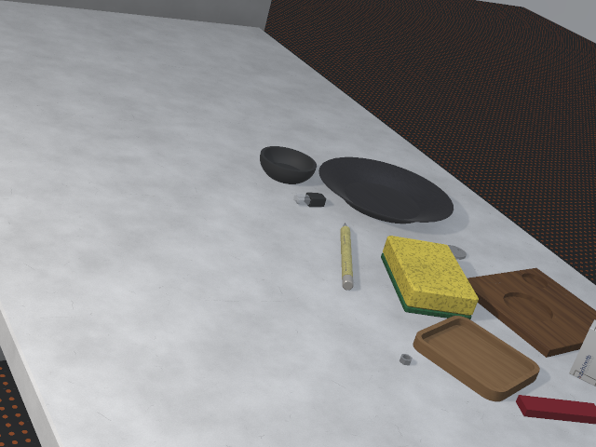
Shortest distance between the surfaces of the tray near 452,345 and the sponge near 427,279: 9 mm
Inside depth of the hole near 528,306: 5 mm
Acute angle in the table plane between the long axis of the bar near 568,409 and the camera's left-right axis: 9°
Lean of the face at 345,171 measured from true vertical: 63°
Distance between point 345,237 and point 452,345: 182 mm
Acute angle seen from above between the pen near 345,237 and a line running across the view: 89°
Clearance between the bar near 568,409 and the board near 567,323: 75 mm
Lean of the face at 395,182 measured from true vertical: 64°
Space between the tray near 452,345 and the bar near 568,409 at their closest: 7 mm
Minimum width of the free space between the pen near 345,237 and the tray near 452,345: 85 mm
